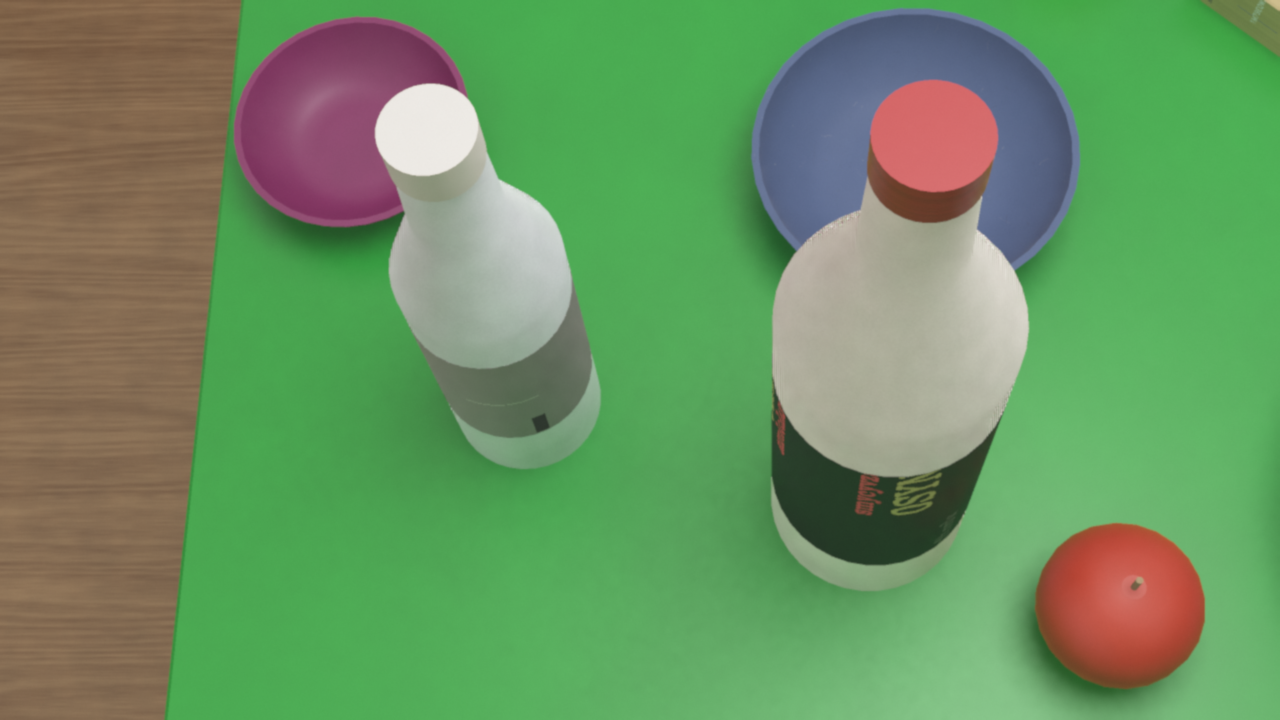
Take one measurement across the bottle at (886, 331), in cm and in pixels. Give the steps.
Physical span: about 7.4 cm
Edge pixels: (777, 290), (1015, 379)
Span in pixels = sqrt((1015 - 777)^2 + (379 - 290)^2) = 254 px
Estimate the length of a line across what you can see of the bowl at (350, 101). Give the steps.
Physical span: about 10.0 cm
Edge pixels: (286, 214), (396, 21)
Span in pixels = sqrt((396 - 286)^2 + (214 - 21)^2) = 222 px
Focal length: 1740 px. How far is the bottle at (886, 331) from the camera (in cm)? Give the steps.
Distance = focal length * physical span / span in pixels = 1740 * 7.4 / 254 = 50.7 cm
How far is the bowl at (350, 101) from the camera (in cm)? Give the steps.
Distance = focal length * physical span / span in pixels = 1740 * 10.0 / 222 = 78.4 cm
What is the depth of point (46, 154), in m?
1.786
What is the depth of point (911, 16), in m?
0.735
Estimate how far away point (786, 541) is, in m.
0.683
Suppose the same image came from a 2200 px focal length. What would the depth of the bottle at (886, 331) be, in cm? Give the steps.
Distance = focal length * physical span / span in pixels = 2200 * 7.4 / 254 = 64.1 cm
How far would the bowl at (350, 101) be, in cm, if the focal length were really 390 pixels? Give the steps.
Distance = focal length * physical span / span in pixels = 390 * 10.0 / 222 = 17.6 cm
